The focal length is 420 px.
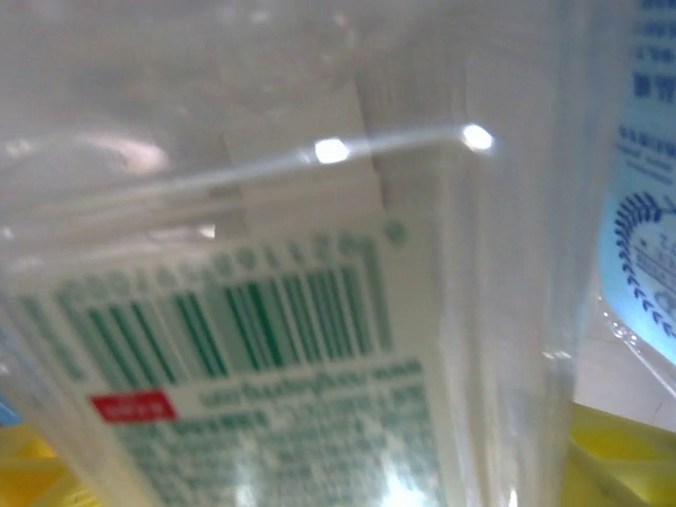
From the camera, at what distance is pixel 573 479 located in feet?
0.193

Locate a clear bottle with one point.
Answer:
(317,317)

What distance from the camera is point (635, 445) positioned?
6.6 centimetres

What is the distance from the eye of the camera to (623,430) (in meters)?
0.070

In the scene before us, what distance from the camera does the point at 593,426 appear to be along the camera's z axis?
7.2cm

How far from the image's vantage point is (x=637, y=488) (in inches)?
2.23

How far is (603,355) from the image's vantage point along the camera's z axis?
0.109 meters

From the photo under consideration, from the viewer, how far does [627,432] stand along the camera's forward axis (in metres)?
0.069

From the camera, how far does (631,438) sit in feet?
0.224
